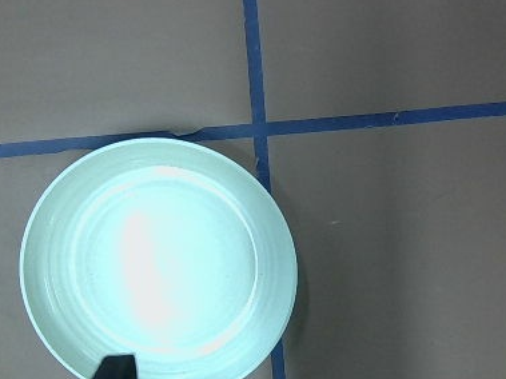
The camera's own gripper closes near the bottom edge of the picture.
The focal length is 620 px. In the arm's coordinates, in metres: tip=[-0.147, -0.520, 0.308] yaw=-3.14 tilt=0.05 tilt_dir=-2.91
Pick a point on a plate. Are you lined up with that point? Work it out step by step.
Plate: at (160, 267)
Going straight down, the gripper lands at: (282, 190)
Offset right in the image: about -0.092 m
Offset up in the image: about -0.056 m
Image right, in the arm's axes = (cos(yaw), sin(yaw)) = (cos(-3.14), sin(-3.14)) = (-1.000, -0.002)
Image up, in the arm's axes = (-sin(yaw), cos(yaw)) = (0.002, -1.000)
Move = offset right * image right + offset up * image up = -0.092 * (-1.000, -0.002) + (-0.056) * (0.002, -1.000) = (0.092, 0.056) m
New position = tip + move = (-0.147, -0.520) + (0.092, 0.056) = (-0.055, -0.464) m
Length of the move = sqrt(0.092^2 + 0.056^2) = 0.108 m
Lined up (within 0.02 m)? 0.108 >= 0.02, so no
